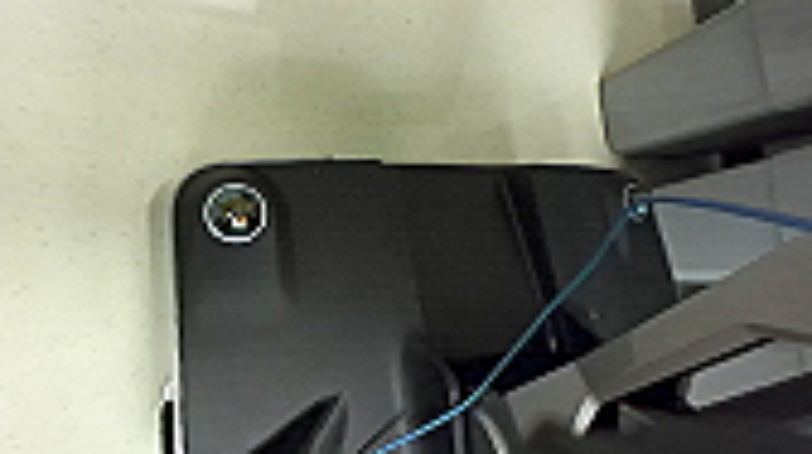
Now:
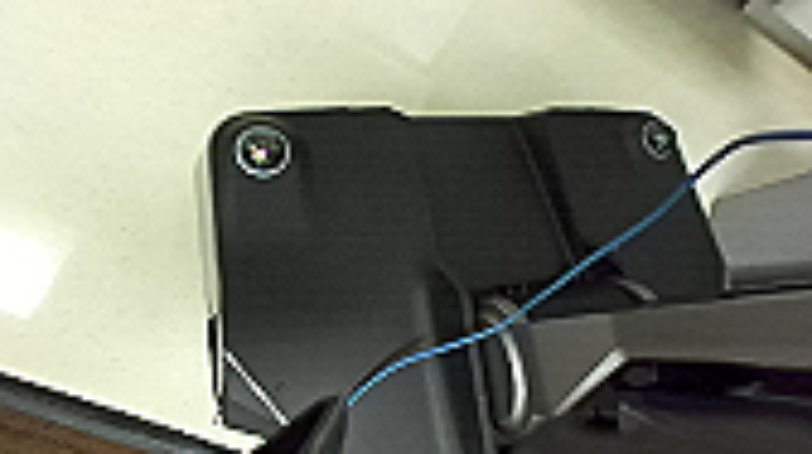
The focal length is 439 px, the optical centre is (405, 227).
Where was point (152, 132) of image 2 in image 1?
[97, 148]
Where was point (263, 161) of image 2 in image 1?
[235, 225]
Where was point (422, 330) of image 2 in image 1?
[403, 410]
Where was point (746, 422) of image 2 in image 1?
on the gripper
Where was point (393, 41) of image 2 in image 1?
[371, 58]
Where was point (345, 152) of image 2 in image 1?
[326, 210]
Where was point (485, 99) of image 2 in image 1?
[462, 126]
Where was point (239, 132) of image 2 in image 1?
[209, 189]
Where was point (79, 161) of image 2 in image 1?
[7, 179]
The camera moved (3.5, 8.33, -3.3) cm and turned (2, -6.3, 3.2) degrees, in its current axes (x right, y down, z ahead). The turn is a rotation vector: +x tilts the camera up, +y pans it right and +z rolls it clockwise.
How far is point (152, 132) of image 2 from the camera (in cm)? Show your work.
Same point in image 1: (97, 148)
Lens distortion: small
Corrected for the turn = (97, 148) rotated by (-2, 6.3, -3.2) degrees = (162, 183)
Disparity in y = 183 - 132 = 51 px
Pixels from centre = 183 - 227 = -44 px
Depth = (focal length · move down - pixels from centre · move ahead) / disparity = (439 · 8.33 - (-44) · (-3.3)) / 51 = (3656.87 - 145.2) / 51 = 3511.67 / 51 = 68.9 cm
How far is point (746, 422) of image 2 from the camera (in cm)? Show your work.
Same point in image 1: it moves with the camera, so can't triangulate
Estimated depth ≈ 21.4 cm
